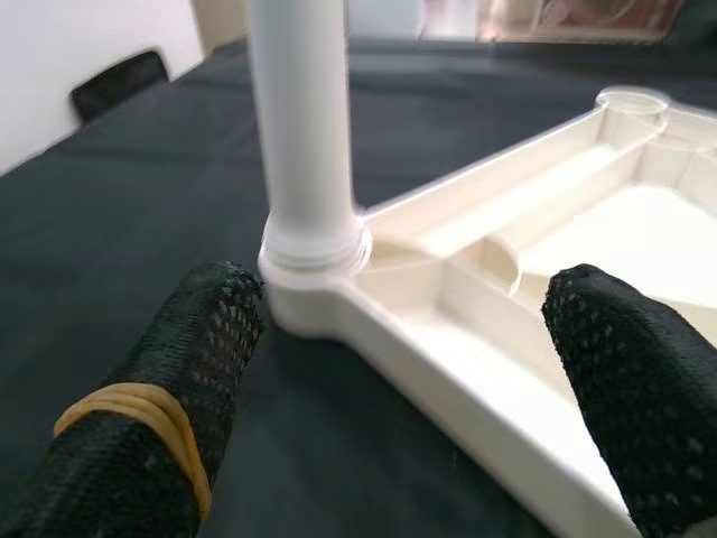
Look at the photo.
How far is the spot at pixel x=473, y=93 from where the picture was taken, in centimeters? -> Approximately 51.8 centimeters.
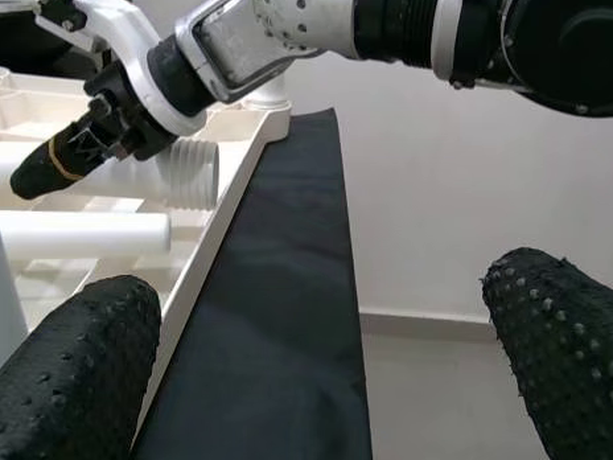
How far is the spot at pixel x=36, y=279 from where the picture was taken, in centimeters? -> Approximately 32.2 centimeters.
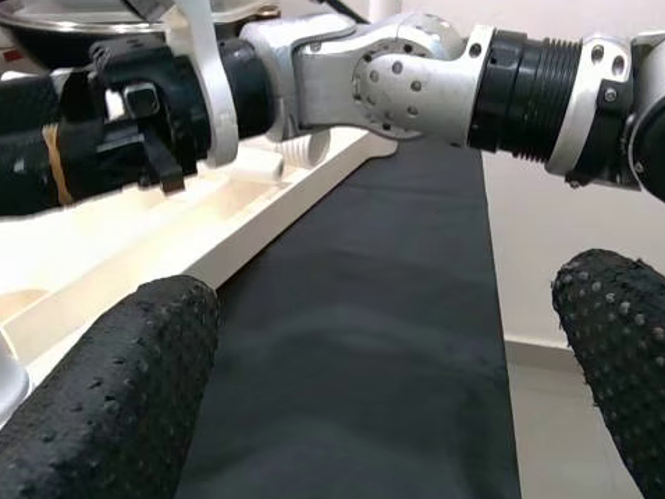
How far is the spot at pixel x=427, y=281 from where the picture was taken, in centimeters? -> Approximately 44.5 centimeters.
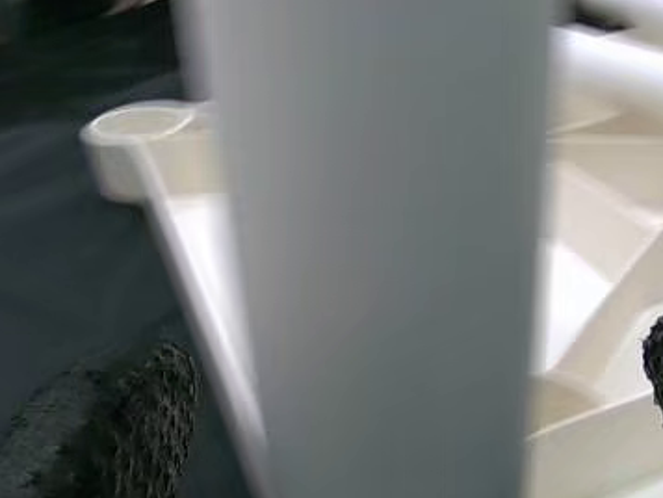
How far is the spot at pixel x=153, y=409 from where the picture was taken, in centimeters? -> Approximately 8.4 centimeters.
